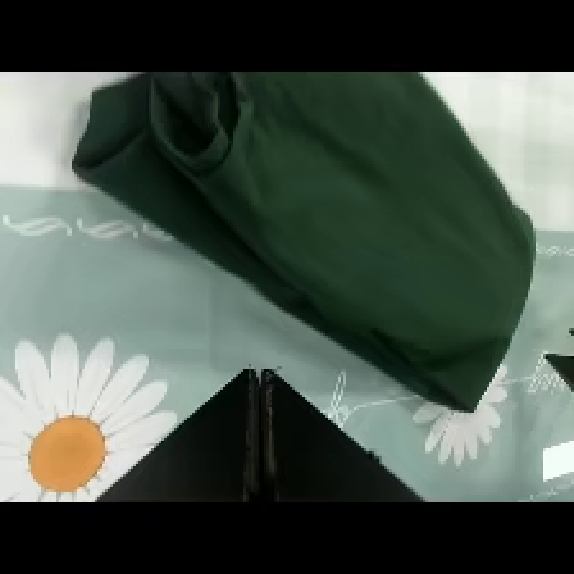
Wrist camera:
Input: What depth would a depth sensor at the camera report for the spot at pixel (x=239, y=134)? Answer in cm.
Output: Approx. 35.5 centimeters
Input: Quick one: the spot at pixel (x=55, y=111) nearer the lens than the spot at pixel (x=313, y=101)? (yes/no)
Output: Yes
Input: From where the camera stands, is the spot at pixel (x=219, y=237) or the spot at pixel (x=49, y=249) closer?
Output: The spot at pixel (x=49, y=249)
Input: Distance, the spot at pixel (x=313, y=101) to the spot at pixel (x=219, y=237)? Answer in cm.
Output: Approx. 11.1 centimeters
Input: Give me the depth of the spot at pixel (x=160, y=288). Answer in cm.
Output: Approx. 33.0 centimeters
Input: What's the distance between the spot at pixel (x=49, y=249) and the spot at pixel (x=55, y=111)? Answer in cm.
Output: Approx. 6.6 centimeters
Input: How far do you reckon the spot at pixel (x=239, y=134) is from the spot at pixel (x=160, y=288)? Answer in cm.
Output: Approx. 10.1 centimeters
